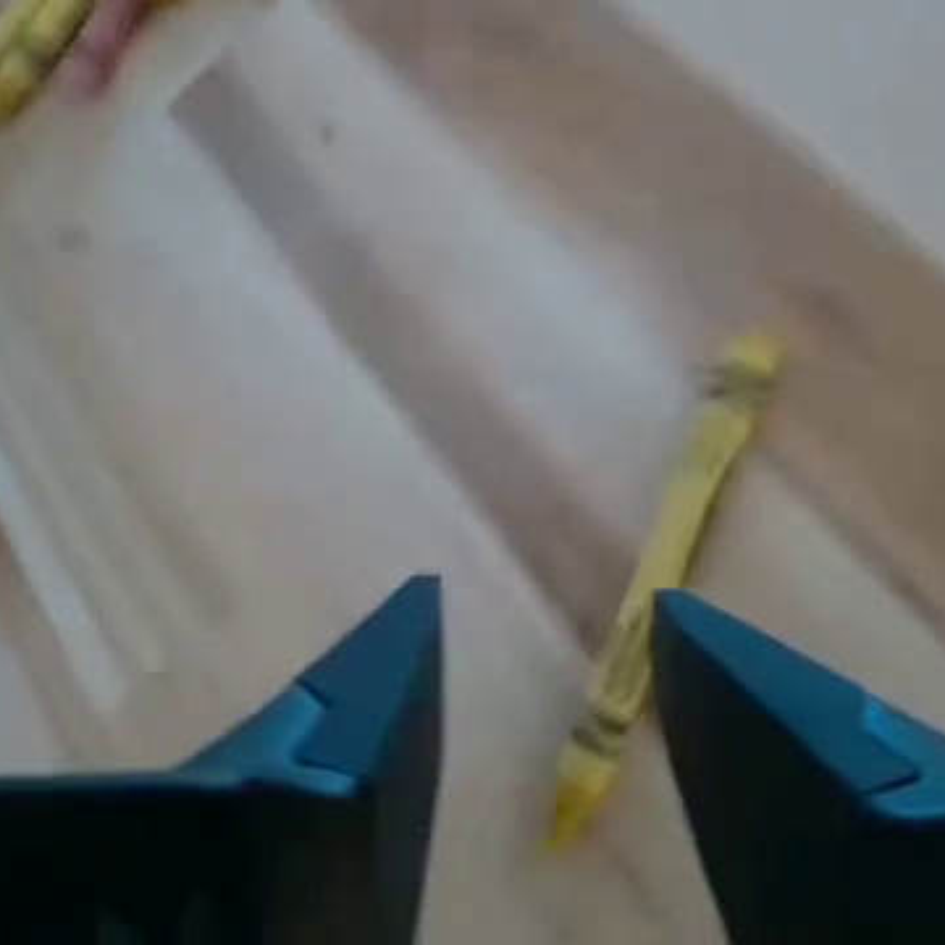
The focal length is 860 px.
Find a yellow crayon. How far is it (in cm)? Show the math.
Location: (749, 368)
Endpoints: (551, 847), (762, 337)
Apparent span = sqrt((762 - 551)**2 + (847 - 337)**2) = 552 px
Real span ~ 9.3 cm
Depth = focal length * real span / apparent span = 860 * 9.3 / 552 = 14.5 cm
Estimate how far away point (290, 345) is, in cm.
17.9
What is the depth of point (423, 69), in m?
0.186
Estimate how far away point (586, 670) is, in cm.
14.5
